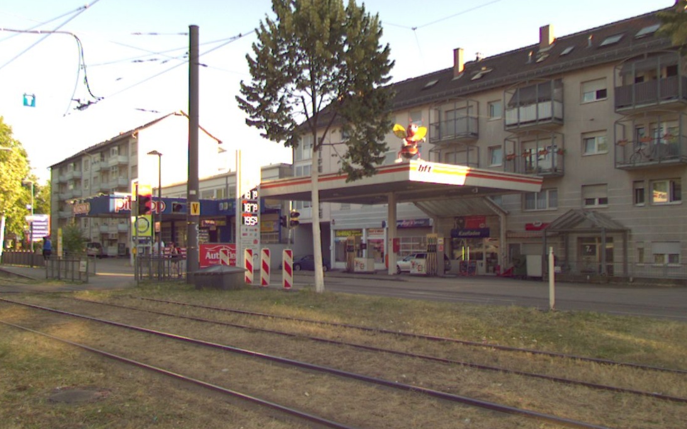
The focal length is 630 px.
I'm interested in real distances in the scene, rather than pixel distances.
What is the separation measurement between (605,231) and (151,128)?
2256 inches

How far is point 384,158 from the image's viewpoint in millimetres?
15182

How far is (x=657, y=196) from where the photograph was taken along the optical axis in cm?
3480

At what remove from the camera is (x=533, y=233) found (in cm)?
3906

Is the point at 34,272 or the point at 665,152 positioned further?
the point at 665,152

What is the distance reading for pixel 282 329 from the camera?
10.6m

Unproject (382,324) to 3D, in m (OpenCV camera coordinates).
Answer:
(0.69, 1.92, 11.32)

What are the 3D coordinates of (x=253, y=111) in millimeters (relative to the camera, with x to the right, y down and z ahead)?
(-2236, -2488, 15450)

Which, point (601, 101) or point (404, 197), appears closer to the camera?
point (601, 101)

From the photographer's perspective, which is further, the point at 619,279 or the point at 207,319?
the point at 619,279

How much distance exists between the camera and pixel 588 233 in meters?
36.8

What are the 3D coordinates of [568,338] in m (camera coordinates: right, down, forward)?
(3.25, 1.77, 9.46)

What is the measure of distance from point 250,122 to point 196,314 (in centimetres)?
507

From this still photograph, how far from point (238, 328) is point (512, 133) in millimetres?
32927

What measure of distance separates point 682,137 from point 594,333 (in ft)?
88.9

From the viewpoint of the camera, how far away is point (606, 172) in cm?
3622

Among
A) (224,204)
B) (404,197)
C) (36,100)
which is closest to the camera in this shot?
(36,100)

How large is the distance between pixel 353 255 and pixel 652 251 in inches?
632

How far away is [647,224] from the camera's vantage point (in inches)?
1363

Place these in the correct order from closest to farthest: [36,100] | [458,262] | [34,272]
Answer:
[36,100], [34,272], [458,262]

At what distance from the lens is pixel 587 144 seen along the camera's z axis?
37.7 m

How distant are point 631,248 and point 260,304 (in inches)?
1048

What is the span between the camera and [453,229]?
1705 inches
